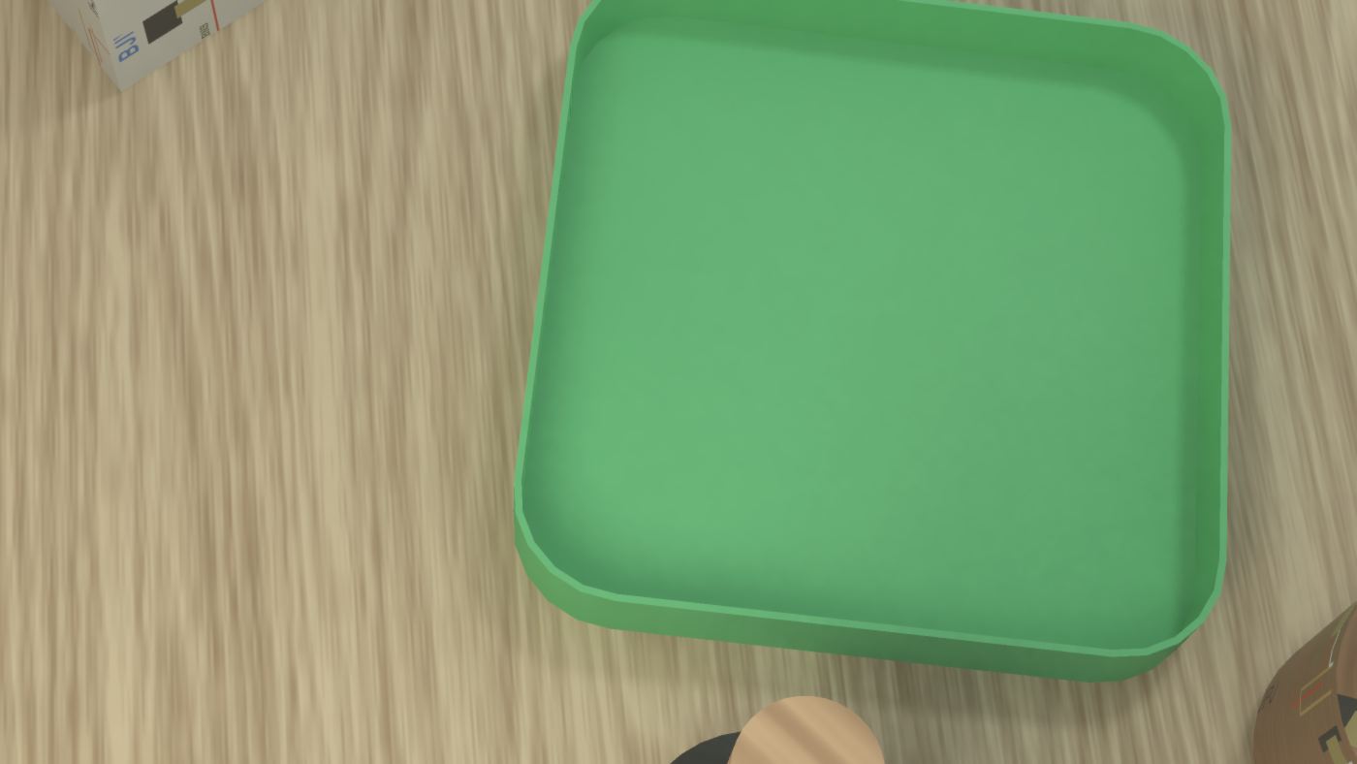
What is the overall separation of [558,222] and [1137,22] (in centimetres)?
20.7

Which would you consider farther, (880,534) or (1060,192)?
(1060,192)

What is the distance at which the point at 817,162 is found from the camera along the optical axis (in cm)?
76.4

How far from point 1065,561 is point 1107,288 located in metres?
0.092

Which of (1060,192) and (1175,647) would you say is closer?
(1175,647)

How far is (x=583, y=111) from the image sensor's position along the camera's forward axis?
765mm

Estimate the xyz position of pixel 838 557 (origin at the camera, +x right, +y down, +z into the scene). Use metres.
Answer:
(0.048, 0.053, 0.716)

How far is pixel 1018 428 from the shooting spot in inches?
28.95

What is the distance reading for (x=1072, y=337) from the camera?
0.748 m

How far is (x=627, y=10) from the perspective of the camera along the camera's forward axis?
2.524ft

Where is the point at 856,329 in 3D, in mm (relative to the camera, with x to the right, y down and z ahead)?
(55, -16, 744)

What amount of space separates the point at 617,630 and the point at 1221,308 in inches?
8.16

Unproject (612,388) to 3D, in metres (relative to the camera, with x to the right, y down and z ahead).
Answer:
(-0.020, 0.002, 0.731)

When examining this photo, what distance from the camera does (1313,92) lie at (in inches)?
31.10

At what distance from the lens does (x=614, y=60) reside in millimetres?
772

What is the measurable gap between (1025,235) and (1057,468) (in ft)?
0.258

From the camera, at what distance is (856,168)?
2.508 feet

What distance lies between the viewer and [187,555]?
0.705 m

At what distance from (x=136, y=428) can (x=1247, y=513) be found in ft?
1.112

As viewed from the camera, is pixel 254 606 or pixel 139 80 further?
pixel 139 80

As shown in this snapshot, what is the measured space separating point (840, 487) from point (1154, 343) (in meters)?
0.112
